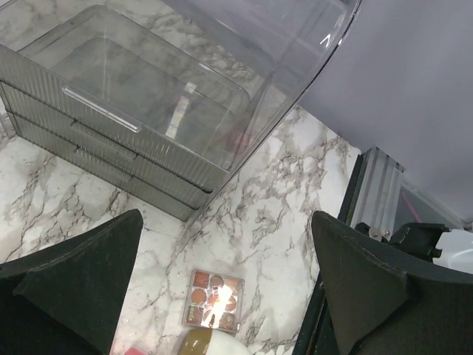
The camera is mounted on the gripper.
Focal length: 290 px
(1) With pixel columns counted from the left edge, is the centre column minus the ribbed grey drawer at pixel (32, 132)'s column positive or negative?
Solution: positive
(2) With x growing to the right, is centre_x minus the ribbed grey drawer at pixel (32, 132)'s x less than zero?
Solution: no
